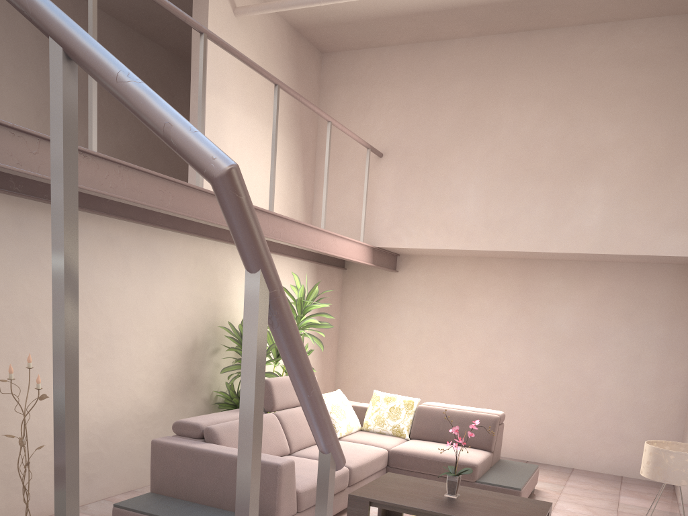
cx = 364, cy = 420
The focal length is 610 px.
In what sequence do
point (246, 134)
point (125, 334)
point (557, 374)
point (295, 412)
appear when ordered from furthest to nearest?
1. point (557, 374)
2. point (246, 134)
3. point (295, 412)
4. point (125, 334)

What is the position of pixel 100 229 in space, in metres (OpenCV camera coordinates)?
(-1.81, -1.31, 4.18)

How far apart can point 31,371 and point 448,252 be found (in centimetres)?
441

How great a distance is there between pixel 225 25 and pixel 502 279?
12.0 feet

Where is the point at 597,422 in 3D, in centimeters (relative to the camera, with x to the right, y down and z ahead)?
(253, 2, 660)

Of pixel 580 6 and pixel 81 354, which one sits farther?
pixel 580 6

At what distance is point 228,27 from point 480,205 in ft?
9.14

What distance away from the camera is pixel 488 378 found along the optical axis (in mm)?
7027

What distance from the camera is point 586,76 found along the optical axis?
18.4 feet

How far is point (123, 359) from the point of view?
4533 mm

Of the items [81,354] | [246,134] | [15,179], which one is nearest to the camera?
[15,179]

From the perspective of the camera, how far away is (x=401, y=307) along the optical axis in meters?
7.34

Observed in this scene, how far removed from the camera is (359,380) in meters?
7.70

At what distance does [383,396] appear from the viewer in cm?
593

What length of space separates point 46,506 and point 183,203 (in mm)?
2205

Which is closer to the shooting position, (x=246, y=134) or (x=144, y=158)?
(x=246, y=134)

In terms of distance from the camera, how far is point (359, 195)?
21.9ft

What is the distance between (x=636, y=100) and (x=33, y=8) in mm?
5827

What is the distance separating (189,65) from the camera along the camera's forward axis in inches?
284

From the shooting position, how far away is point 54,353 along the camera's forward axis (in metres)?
1.08

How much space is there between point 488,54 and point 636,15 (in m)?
1.33

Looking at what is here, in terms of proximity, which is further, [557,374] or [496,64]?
[557,374]

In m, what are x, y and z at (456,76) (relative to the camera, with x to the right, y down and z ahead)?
(0.92, -3.44, 6.09)
